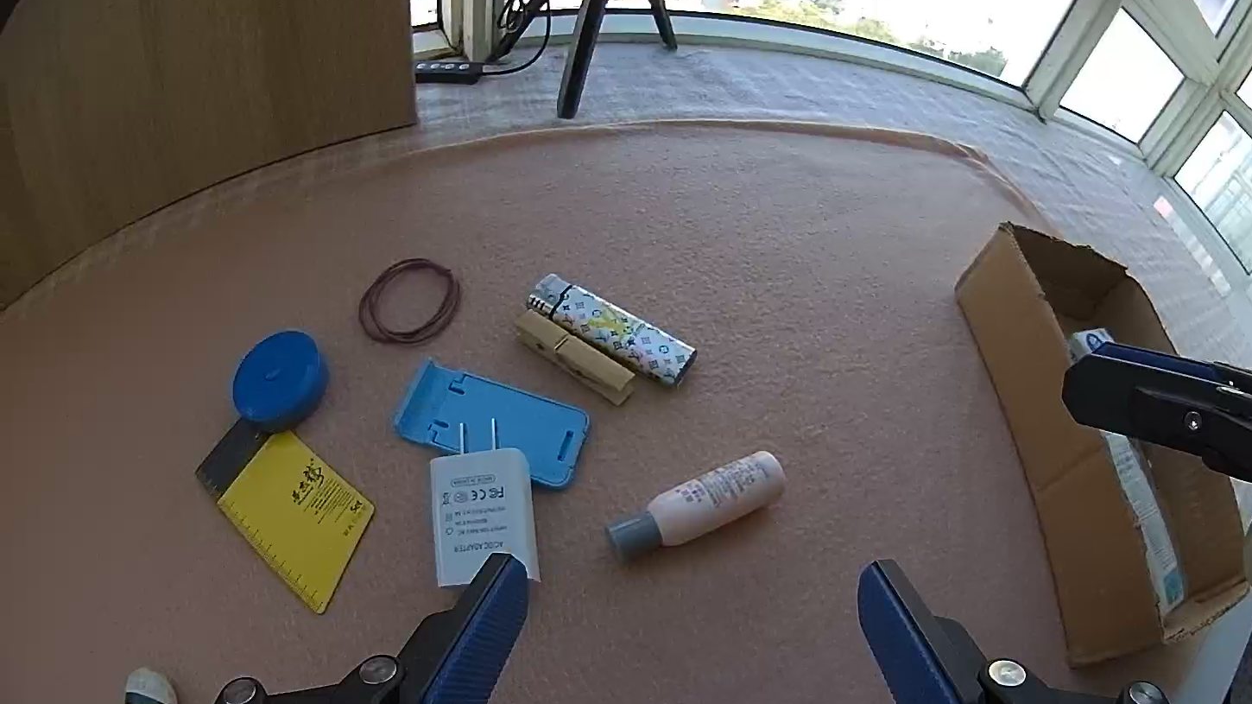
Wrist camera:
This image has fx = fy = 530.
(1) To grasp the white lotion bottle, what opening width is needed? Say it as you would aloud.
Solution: Two centimetres.
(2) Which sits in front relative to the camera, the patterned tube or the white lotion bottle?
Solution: The white lotion bottle.
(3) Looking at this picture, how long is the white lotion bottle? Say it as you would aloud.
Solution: Seven centimetres.
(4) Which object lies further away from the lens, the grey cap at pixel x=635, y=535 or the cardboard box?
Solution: The cardboard box.
